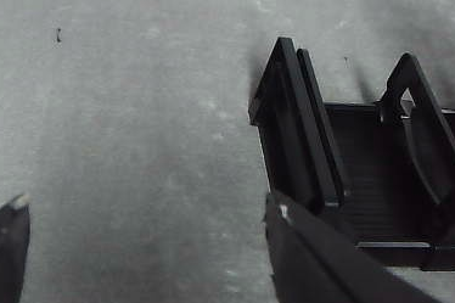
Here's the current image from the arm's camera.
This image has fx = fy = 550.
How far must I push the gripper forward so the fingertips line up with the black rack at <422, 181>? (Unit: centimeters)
about 19.6 cm
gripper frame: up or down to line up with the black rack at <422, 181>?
down
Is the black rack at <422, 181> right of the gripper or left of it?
right
